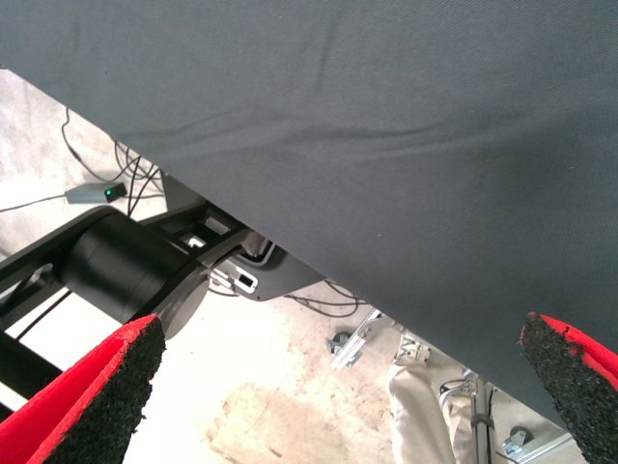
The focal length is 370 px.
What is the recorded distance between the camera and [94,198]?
1.428 metres

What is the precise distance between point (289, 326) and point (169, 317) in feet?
3.568

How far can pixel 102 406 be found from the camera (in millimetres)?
69

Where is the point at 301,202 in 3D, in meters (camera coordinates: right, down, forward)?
(-0.005, -0.018, 0.181)

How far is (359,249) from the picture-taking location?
0.182 meters

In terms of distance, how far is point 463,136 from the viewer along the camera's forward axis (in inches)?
5.68

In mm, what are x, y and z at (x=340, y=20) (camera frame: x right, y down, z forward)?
(11, -83, 140)

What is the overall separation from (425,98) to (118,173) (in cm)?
154.8

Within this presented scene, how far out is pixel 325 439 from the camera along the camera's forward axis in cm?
177.6

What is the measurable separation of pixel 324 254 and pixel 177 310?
0.341 metres

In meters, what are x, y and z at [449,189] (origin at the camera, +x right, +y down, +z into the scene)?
(0.058, -0.020, 0.155)

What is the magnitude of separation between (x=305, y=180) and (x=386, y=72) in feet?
0.192

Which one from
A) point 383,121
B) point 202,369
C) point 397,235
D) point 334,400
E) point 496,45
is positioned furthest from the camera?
point 202,369

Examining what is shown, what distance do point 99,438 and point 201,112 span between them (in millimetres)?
146

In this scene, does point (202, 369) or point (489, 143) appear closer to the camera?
point (489, 143)

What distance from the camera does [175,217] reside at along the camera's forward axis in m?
0.654

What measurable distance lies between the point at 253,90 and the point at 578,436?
16.0 cm

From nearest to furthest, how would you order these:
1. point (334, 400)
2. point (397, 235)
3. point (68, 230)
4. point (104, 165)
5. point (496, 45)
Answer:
point (496, 45) → point (397, 235) → point (68, 230) → point (104, 165) → point (334, 400)

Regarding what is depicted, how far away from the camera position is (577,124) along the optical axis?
0.130 m

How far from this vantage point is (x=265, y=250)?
3.012 feet

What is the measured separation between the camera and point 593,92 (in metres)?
0.125

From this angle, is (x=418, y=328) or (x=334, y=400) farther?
(x=334, y=400)

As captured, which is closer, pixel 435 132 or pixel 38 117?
pixel 435 132
